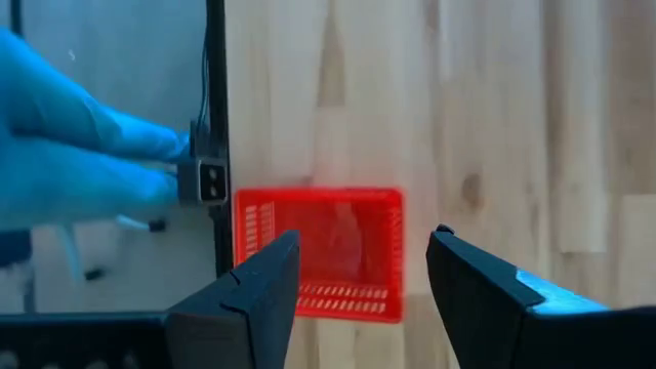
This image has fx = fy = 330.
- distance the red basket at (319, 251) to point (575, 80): 28.4 cm.
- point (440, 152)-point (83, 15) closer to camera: Point (440, 152).
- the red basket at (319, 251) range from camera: 34.0 cm.
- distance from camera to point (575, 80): 29.2 cm.
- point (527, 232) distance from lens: 30.0 cm.
